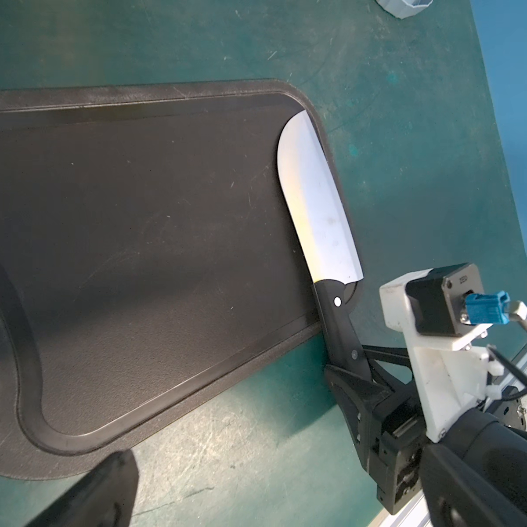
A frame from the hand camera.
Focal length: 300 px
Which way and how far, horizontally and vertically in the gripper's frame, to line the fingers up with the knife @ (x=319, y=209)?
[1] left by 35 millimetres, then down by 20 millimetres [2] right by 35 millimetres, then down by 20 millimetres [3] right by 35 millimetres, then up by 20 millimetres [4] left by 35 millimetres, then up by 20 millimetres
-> 3
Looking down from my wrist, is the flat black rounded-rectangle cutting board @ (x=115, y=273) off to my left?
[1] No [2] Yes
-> 2
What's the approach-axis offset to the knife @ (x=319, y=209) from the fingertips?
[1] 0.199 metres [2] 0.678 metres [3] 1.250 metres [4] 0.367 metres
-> 1
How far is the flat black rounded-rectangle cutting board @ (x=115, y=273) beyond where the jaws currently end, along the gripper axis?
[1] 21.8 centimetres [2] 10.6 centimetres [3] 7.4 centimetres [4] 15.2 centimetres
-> 2
